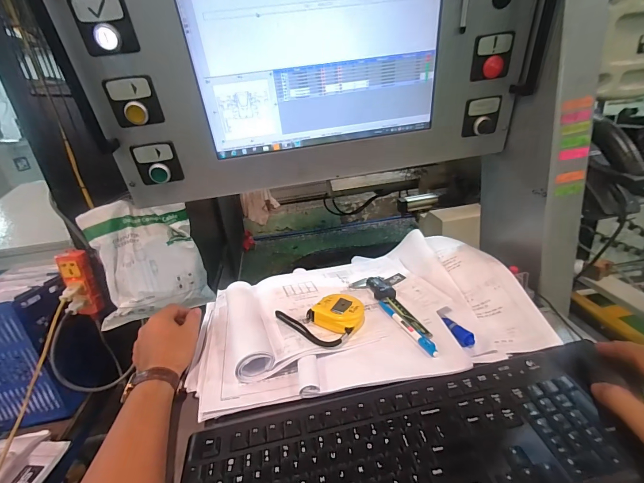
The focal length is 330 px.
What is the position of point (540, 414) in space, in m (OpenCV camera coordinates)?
(0.226, 0.179, 0.342)

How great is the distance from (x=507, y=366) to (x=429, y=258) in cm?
25.5

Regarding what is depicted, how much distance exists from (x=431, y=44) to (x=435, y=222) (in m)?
1.21

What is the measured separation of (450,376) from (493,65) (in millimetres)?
447

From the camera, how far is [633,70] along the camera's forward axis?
139.7 centimetres

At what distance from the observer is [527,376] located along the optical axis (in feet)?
1.27

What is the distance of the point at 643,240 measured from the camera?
1979 millimetres

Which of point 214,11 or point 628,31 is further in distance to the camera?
point 628,31

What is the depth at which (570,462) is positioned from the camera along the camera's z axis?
304mm

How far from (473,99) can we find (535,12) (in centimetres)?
13.1

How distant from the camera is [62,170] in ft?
2.43

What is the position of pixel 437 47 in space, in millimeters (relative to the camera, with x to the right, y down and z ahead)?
(166, -279, 476)

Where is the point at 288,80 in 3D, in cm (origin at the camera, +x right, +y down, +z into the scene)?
(-4.8, -22.6, 46.4)

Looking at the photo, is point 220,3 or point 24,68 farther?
point 24,68

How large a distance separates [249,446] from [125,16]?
50.7 centimetres

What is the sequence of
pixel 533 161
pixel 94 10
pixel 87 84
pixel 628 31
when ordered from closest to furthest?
1. pixel 94 10
2. pixel 87 84
3. pixel 533 161
4. pixel 628 31

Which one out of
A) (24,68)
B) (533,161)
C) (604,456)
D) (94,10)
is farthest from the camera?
(24,68)

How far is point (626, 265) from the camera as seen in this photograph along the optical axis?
219.9cm

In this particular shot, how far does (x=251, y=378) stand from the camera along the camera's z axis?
428mm

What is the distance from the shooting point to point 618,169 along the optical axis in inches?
19.65

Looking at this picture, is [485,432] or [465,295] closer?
[485,432]

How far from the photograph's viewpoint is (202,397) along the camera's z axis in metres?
0.40

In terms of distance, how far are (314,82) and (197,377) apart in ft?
1.44
